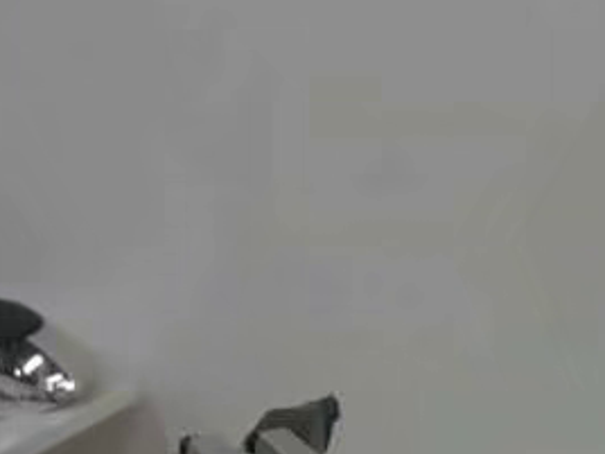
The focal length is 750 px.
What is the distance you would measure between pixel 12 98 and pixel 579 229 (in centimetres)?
57.7

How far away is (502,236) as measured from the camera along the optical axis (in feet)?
2.21

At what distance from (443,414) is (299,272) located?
0.641 feet

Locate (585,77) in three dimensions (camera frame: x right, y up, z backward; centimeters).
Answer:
(25.8, 13.7, -64.4)

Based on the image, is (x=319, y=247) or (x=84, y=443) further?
(x=84, y=443)

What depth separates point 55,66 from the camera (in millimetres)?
802

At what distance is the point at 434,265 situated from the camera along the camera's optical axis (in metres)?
0.69

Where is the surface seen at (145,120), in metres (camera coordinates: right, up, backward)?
(-0.148, 0.104, -0.776)

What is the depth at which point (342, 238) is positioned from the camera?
2.367 ft

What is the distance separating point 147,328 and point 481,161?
0.37 m

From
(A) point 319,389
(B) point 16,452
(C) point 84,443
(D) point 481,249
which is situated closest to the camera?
(B) point 16,452

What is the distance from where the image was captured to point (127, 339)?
794 millimetres

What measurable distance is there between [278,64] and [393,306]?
25.6 cm

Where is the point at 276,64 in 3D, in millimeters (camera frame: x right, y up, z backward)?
(-21, 155, -732)

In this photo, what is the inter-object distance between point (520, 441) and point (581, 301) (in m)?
0.15

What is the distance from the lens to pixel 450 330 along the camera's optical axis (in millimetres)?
694

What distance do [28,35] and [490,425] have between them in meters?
0.60

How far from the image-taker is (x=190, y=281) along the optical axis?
771mm

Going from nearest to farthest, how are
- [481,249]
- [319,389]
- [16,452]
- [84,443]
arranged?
[16,452], [481,249], [319,389], [84,443]

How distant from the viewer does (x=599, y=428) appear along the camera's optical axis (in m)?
0.66

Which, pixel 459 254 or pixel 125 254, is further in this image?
pixel 125 254

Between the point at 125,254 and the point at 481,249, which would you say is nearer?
the point at 481,249

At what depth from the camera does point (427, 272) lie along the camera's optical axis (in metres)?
0.70
